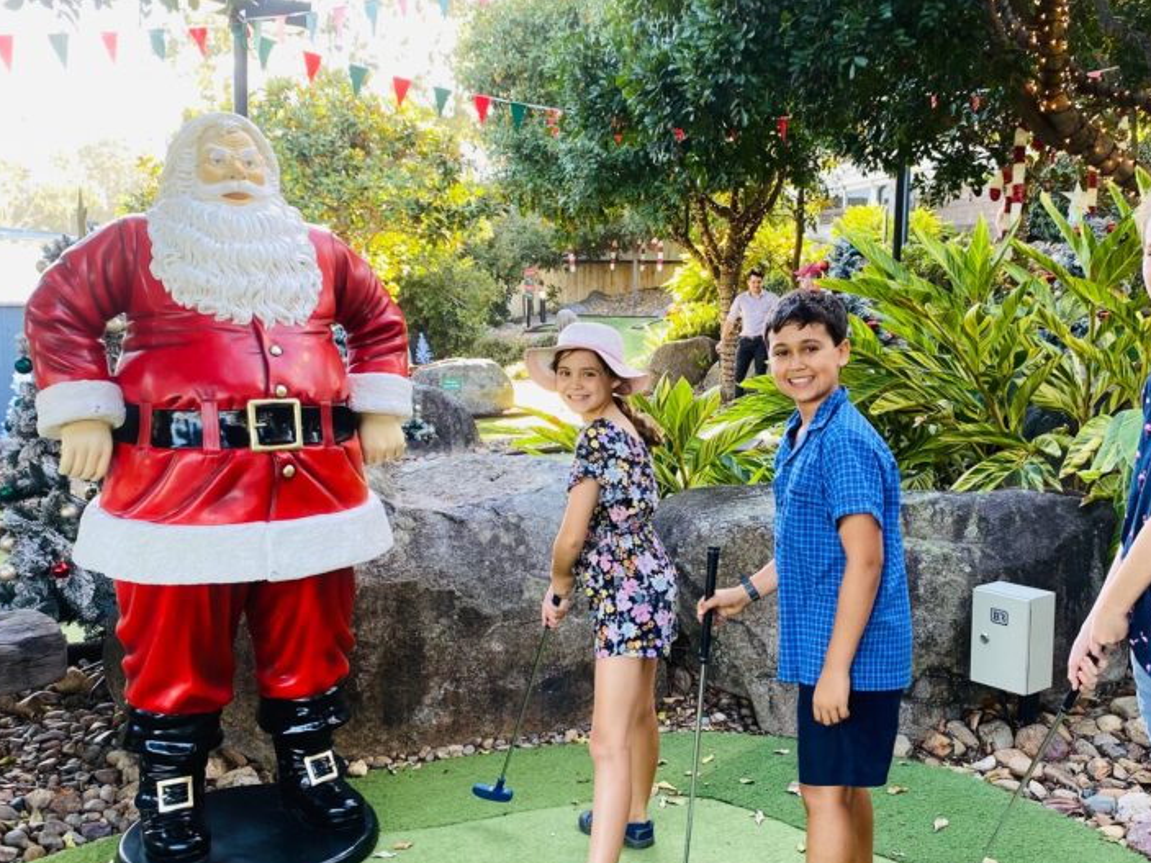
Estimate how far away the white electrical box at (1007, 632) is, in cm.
339.3
